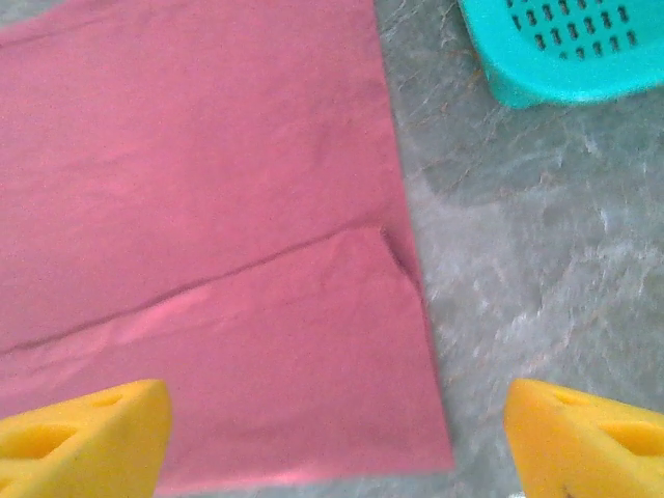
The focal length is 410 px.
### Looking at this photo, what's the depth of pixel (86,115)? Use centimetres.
27.0 centimetres

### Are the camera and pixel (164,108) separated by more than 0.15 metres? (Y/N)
Y

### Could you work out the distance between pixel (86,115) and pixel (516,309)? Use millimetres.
297 millimetres

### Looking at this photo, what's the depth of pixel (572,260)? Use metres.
0.219 metres

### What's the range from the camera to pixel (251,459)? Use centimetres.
23.7 centimetres

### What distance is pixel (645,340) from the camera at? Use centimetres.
21.1 centimetres

